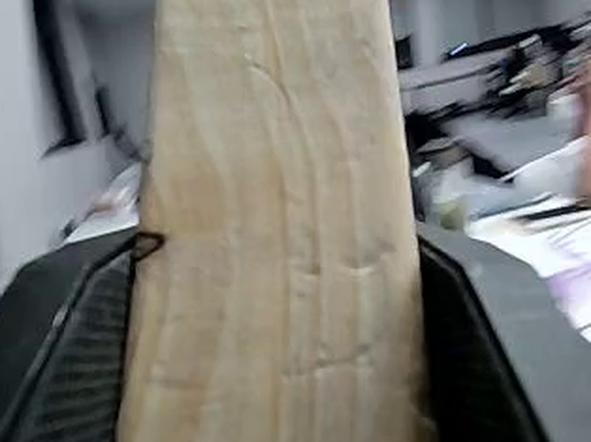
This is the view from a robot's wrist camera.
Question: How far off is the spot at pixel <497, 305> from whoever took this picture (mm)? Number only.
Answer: 67

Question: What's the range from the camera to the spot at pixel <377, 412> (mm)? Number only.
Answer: 72

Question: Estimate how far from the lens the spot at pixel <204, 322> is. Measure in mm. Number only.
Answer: 76

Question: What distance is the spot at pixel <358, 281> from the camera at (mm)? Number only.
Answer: 78

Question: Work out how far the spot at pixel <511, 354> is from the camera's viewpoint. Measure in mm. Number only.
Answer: 59

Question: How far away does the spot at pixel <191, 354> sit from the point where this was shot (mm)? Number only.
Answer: 75

